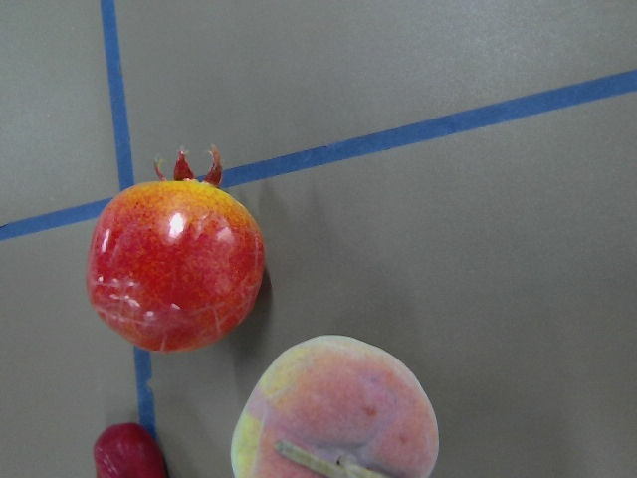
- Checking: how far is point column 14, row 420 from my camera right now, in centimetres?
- 27.4 centimetres
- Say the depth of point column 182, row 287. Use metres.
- 0.186 metres
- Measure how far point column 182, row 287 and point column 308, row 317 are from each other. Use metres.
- 0.073 metres
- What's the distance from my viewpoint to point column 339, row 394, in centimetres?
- 16.0 centimetres
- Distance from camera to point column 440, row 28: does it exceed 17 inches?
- No
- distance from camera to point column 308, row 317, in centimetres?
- 23.5 centimetres
